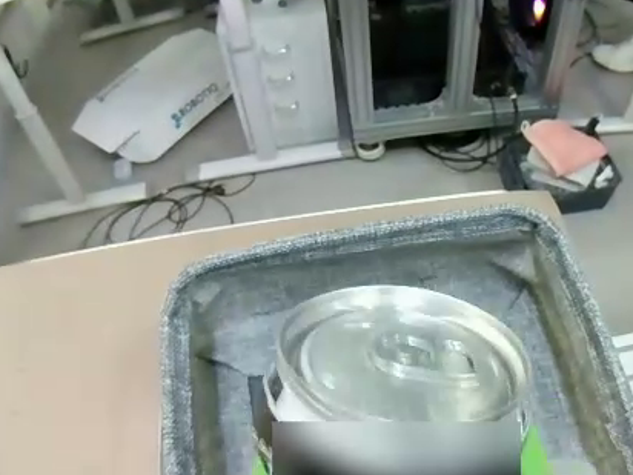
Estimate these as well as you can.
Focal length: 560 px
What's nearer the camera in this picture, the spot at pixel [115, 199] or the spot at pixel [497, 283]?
The spot at pixel [497, 283].

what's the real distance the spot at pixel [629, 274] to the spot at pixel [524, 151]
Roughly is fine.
0.4 meters.

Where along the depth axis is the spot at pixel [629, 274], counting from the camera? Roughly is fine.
1.3 meters.

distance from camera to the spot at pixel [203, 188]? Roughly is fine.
1.6 meters.

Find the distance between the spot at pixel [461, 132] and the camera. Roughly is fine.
1.7 meters.

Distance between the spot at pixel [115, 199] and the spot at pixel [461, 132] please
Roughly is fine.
1.1 meters.

